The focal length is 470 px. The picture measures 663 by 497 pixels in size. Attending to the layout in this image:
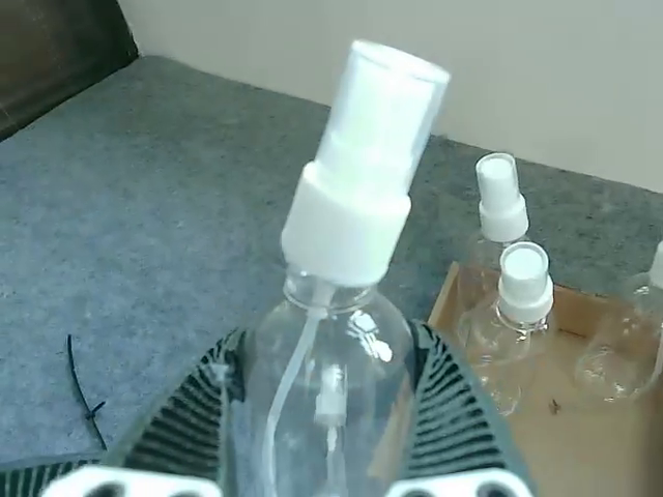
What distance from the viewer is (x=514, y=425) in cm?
27.9

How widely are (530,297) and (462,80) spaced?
282 millimetres

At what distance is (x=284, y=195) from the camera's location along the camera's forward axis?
436mm

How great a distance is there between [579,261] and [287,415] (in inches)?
12.27

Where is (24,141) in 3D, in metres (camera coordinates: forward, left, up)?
(0.546, 0.373, 0.126)

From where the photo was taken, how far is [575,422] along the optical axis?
0.276m

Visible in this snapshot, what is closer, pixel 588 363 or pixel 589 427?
pixel 589 427

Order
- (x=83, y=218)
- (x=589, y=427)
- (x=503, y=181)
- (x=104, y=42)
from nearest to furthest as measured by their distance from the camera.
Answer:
(x=503, y=181) → (x=589, y=427) → (x=83, y=218) → (x=104, y=42)

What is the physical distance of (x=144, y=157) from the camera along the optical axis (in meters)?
0.498

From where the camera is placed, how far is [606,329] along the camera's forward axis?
29.6cm

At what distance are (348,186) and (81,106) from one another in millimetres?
616

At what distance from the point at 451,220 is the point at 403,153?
0.317m

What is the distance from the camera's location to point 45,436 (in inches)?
12.14

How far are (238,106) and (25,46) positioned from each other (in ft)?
0.912

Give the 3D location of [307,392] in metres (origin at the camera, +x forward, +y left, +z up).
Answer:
(0.104, 0.008, -0.032)

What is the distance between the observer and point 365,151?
0.084 meters

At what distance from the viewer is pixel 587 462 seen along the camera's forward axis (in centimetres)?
26.2

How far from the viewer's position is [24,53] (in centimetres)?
56.7

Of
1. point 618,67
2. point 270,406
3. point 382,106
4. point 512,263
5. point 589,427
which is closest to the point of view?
point 382,106

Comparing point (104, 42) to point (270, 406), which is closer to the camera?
point (270, 406)

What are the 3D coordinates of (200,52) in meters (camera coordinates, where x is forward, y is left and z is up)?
(0.588, 0.179, 0.247)

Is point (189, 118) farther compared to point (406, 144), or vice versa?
point (189, 118)

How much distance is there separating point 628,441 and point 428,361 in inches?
9.11
